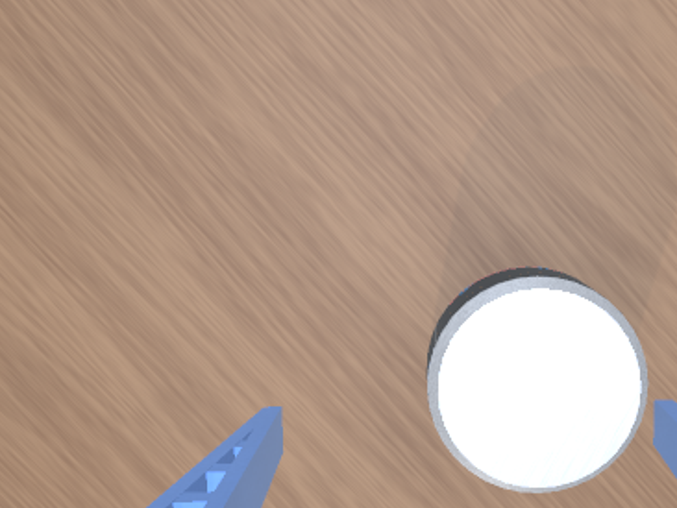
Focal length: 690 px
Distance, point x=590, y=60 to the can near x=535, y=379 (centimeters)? 13
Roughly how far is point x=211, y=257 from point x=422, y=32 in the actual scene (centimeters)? 13
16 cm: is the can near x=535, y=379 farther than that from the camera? Yep
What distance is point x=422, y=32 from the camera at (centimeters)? 28
